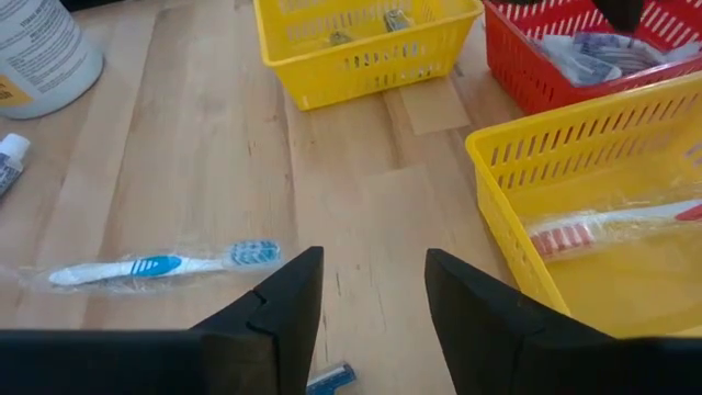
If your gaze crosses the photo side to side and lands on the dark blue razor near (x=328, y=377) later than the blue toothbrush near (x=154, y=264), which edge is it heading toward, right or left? right
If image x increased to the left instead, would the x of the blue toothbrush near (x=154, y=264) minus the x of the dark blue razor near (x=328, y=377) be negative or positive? positive
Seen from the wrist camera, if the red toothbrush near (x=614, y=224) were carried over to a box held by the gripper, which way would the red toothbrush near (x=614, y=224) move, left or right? left
